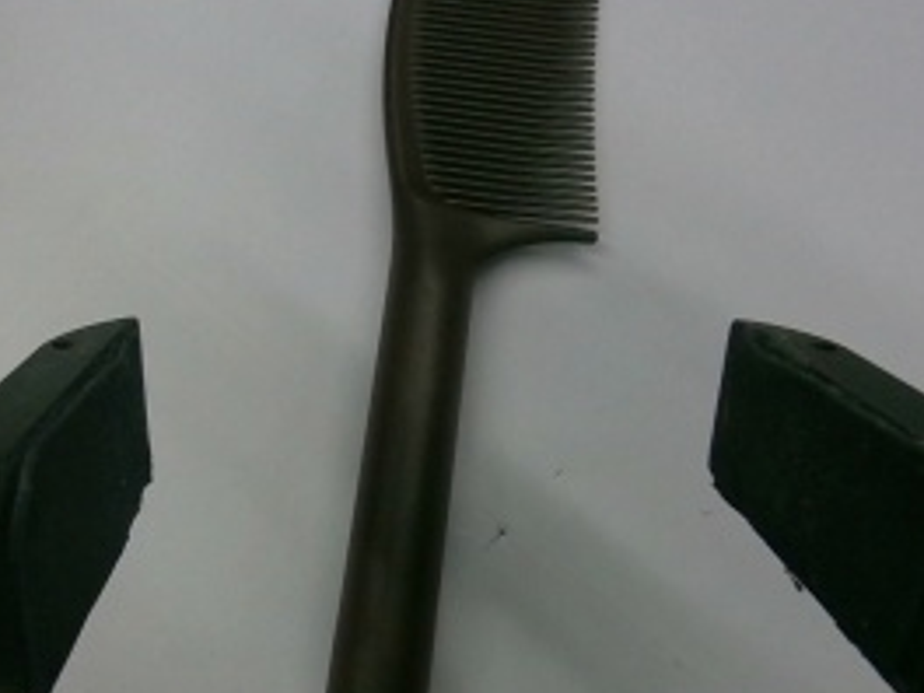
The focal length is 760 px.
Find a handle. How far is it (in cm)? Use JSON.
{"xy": [397, 544], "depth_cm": 14.4}
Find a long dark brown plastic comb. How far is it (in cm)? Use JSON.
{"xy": [491, 54], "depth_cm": 18.6}
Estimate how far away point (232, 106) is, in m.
0.193
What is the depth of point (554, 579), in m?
0.155
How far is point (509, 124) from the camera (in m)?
0.180
